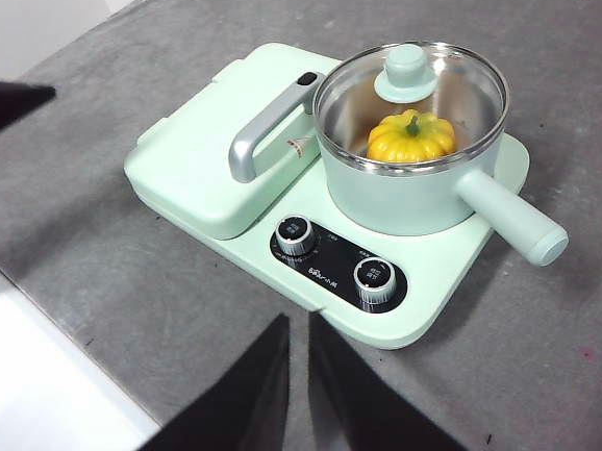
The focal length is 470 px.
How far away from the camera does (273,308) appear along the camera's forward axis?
45.5cm

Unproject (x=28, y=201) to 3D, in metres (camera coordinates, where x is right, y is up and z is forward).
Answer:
(-0.355, 0.031, 0.612)

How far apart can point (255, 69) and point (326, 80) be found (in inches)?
6.28

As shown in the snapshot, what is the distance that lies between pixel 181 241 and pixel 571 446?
0.402 meters

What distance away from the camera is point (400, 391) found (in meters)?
0.390

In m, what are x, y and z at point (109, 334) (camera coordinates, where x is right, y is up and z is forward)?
(-0.190, -0.109, 0.469)

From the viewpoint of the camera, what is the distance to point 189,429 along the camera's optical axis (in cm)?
7.3

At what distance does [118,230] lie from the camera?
21.81 inches

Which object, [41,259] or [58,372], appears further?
[41,259]

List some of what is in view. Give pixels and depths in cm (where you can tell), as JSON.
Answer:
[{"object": "glass lid", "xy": [411, 78]}, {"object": "dark grey table", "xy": [123, 270], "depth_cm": 51.6}, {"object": "yellow-orange pumpkin", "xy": [411, 138], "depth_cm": 41.3}]

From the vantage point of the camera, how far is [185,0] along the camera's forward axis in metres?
0.877

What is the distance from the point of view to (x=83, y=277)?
519 millimetres

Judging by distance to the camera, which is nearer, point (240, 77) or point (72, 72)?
point (240, 77)

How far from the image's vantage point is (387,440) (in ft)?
0.228

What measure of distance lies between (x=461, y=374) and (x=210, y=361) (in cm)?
21.9

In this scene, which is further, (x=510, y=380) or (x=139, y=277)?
(x=139, y=277)

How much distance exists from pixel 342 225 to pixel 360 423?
36.3cm

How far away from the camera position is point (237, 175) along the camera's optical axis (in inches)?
17.12
